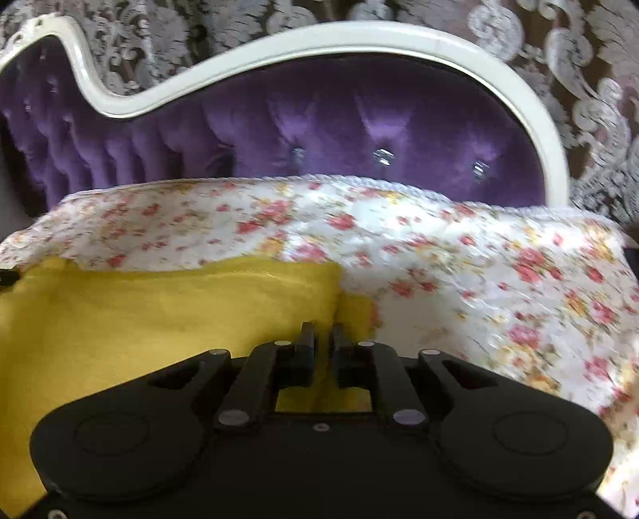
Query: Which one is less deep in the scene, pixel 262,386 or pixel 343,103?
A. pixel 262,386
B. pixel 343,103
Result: A.
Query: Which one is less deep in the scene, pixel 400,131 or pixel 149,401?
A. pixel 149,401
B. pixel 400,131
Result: A.
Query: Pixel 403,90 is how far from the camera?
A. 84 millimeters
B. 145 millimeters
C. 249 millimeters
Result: C.
